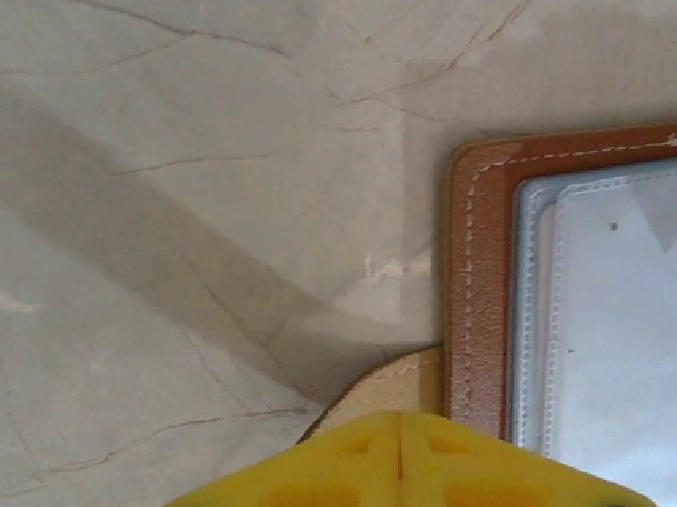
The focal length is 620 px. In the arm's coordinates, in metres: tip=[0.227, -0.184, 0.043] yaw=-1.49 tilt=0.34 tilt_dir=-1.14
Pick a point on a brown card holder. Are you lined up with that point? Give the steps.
Brown card holder: pixel (487, 168)
Where the gripper would land: (351, 348)
Gap right in the picture ≈ 0.024 m
Gap up in the picture ≈ 0.035 m
Picture right, in the arm's axes = (cos(yaw), sin(yaw)) = (cos(-1.49), sin(-1.49)) = (0.081, -0.997)
Picture up, in the arm's axes = (-sin(yaw), cos(yaw)) = (0.997, 0.081)
Move = gap right * picture right + gap up * picture up = 0.024 * (0.081, -0.997) + 0.035 * (0.997, 0.081) = (0.037, -0.021) m
Target = tip + move = (0.227, -0.184) + (0.037, -0.021) = (0.264, -0.205) m
Length of the move = sqrt(0.037^2 + (-0.021)^2) = 0.043 m
Lined up (within 0.02 m)? 0.043 >= 0.02, so no
